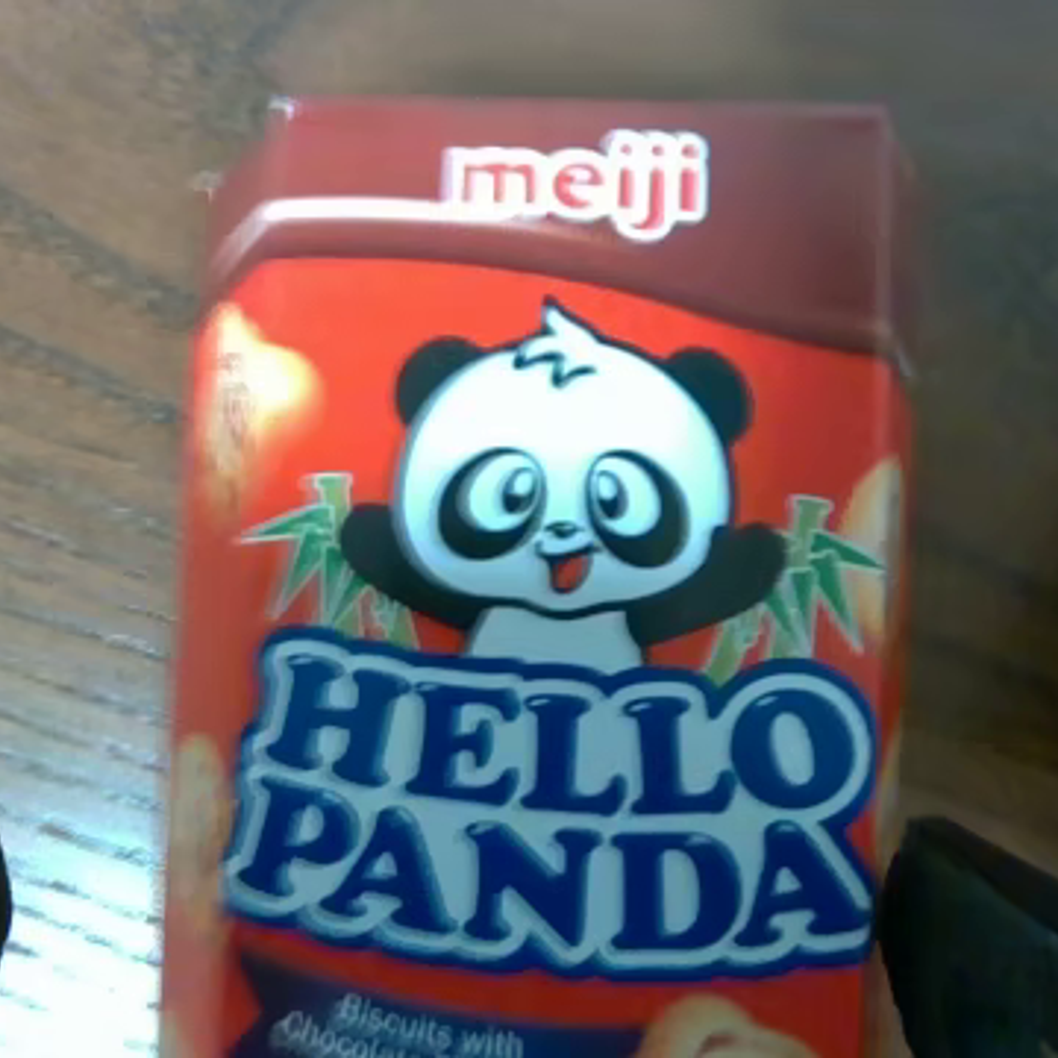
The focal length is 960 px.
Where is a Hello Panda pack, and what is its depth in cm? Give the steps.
Location: (542, 518)
Edges: (182, 575), (902, 588)
Size in pixels = sqrt((902 - 182)^2 + (588 - 575)^2) = 720 px
True size ≈ 6.8 cm
Distance = focal length * true size / size in pixels = 960 * 6.8 / 720 = 9.1 cm
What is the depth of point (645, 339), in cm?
8.8
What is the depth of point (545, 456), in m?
0.088
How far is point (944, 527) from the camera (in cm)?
12.7
